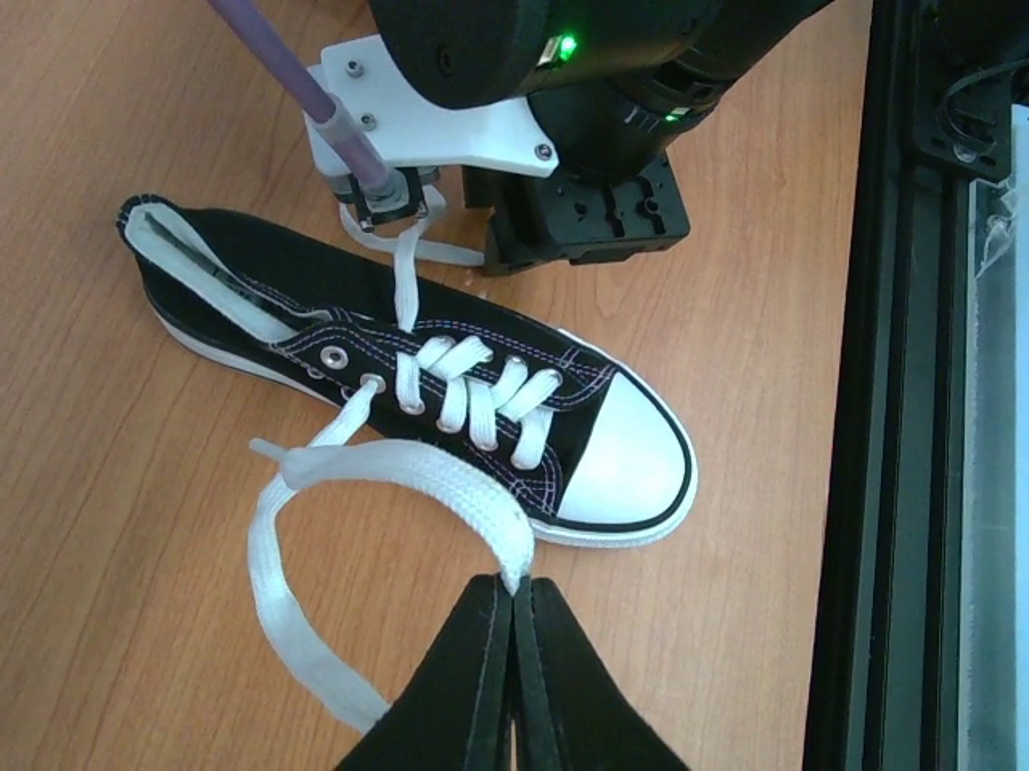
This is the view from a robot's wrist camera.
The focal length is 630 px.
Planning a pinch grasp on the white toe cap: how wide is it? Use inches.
1.8 in
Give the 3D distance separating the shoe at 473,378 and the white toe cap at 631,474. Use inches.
3.0 in
